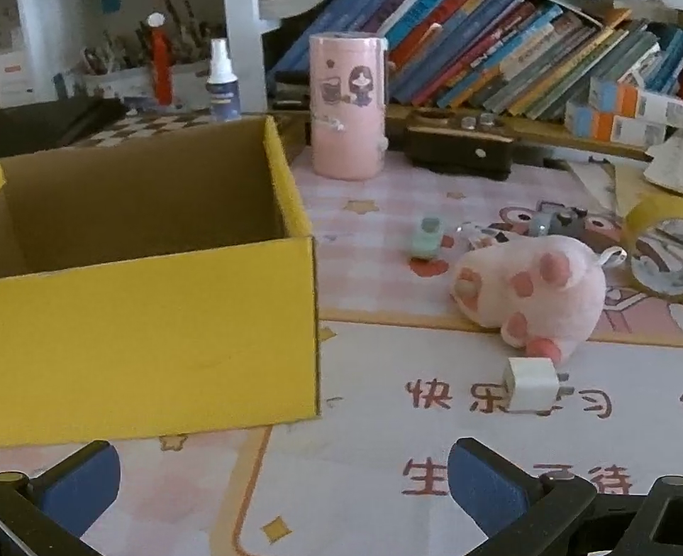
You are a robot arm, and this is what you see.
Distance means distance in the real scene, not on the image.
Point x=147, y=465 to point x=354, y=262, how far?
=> 248 mm
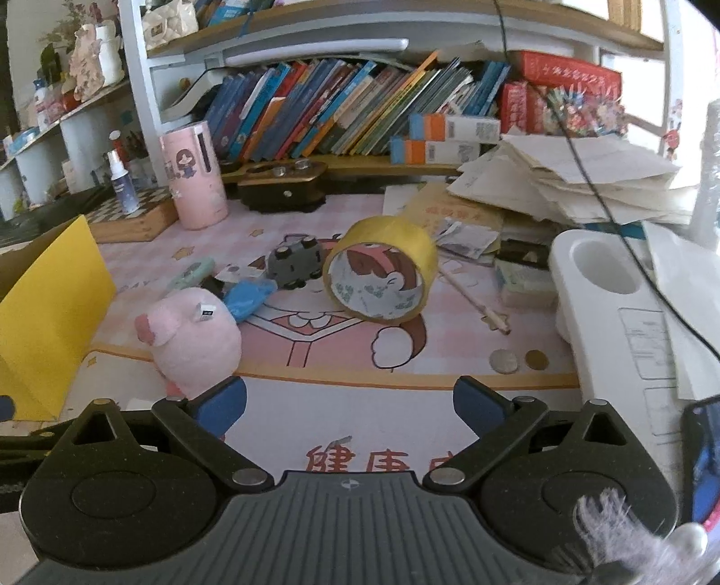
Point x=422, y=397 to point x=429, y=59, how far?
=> 506 mm
